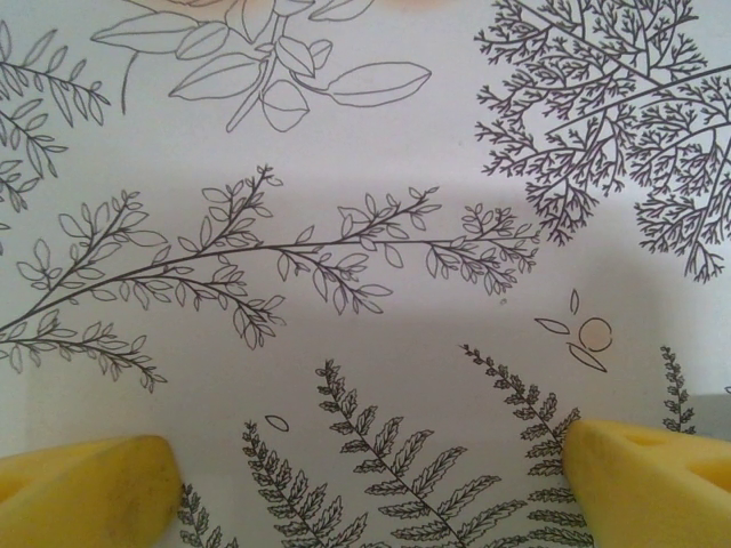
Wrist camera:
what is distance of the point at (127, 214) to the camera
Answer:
8.5 cm from the camera.
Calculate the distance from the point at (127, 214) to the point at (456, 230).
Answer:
I'd say 6.5 cm.
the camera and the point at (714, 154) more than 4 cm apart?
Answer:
Yep
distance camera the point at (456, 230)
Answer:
The camera is 9.0 cm from the point at (456, 230).
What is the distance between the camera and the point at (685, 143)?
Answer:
It's roughly 9.2 cm from the lens.
